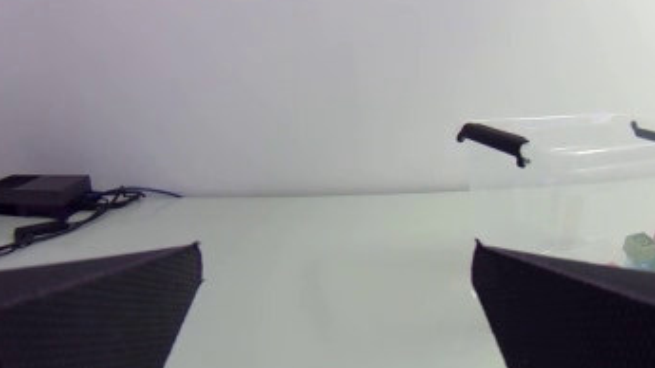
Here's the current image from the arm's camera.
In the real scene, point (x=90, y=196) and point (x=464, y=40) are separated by 30.5 inches, point to point.
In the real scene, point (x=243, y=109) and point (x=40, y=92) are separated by 18.7 inches, point to point.
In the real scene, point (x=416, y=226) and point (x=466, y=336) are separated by 11.0 inches, point to point.
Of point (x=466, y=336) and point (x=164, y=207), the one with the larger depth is point (x=164, y=207).
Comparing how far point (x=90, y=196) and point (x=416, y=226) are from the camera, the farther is point (x=90, y=196).
